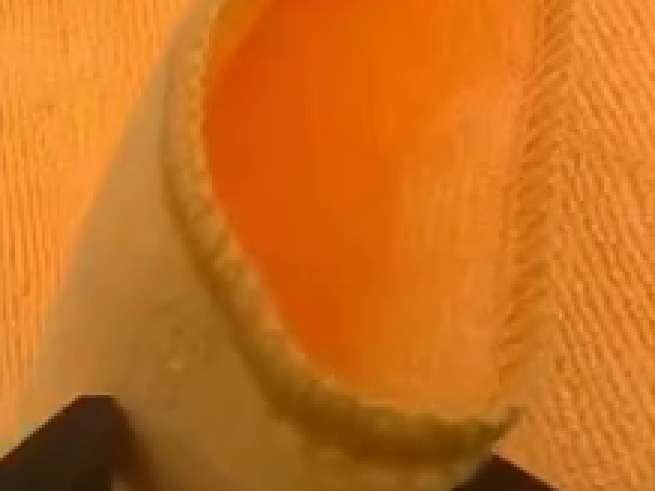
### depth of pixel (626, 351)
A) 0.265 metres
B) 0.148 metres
B

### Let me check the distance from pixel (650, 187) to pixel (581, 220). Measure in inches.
0.4 inches

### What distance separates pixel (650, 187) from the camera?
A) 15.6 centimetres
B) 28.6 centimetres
A

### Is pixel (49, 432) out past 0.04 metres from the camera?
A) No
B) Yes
B

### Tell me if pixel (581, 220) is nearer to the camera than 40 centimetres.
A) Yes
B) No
A

